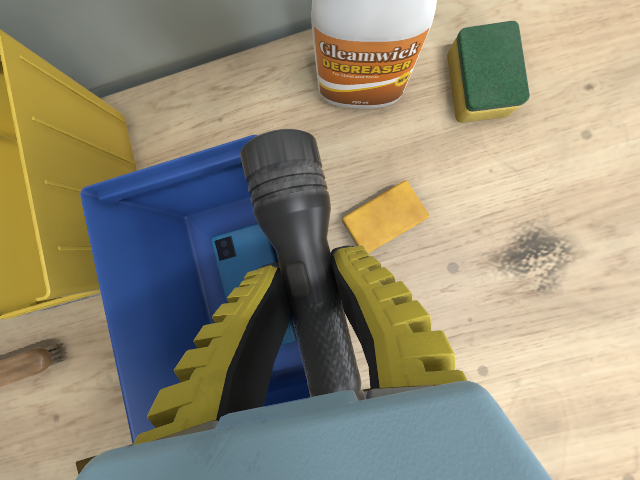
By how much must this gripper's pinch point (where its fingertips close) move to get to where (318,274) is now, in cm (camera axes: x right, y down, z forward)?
(0.5, -0.6, -1.6)

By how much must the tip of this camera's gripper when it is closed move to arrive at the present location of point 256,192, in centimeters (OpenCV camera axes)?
(-2.7, -4.8, -1.7)

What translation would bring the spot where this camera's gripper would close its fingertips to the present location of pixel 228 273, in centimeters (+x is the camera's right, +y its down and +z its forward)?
(-10.6, 1.7, 15.2)

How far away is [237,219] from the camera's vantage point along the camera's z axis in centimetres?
30.2

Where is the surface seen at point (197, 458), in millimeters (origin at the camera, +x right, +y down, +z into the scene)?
(-22, 38, 42)

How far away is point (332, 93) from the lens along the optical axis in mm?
278

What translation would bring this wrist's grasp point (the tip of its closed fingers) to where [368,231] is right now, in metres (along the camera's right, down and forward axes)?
(0.059, -0.033, 0.128)

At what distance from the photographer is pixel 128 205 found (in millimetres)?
226

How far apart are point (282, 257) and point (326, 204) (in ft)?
0.120

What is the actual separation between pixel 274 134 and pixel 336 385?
0.422 feet

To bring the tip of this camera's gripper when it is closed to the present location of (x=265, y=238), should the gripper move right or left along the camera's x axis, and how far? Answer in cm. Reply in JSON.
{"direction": "left", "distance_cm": 6.1}

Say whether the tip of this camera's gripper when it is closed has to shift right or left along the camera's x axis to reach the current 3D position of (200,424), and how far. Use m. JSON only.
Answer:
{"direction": "left", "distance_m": 0.024}

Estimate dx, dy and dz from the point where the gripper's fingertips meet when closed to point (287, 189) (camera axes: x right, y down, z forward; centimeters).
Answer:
(-1.1, -4.8, -2.2)

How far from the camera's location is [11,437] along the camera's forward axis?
31.1cm

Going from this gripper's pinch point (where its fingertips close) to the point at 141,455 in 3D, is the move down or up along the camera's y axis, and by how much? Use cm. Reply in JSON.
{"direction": "down", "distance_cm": 1.7}

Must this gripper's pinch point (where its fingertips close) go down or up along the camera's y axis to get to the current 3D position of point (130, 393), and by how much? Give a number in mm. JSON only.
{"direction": "down", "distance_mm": 92}

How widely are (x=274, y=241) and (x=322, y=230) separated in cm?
2.6

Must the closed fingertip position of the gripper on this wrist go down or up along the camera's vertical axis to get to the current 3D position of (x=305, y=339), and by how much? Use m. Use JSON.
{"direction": "down", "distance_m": 0.028}

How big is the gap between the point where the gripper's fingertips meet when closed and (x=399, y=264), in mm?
182

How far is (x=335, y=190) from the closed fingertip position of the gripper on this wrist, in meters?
0.184
